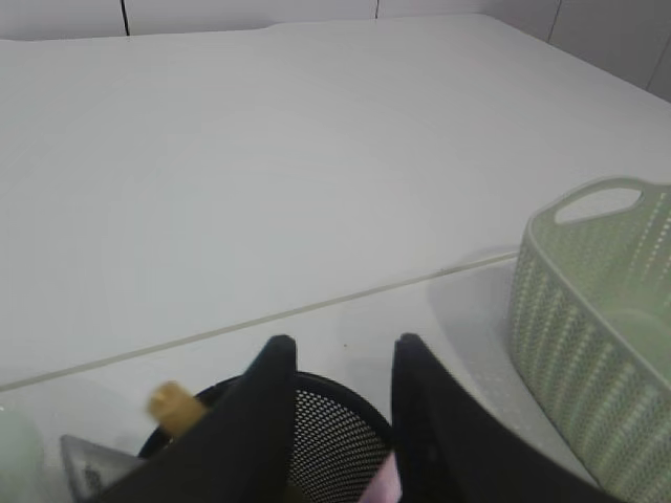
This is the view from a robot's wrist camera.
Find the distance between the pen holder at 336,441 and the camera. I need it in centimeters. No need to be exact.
18 cm

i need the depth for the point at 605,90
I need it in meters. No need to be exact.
0.70 m

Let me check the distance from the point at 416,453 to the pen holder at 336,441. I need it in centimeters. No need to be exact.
9 cm

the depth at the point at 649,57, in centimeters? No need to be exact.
119 cm

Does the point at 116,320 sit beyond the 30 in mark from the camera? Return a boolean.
false

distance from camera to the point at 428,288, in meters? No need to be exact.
0.37 m

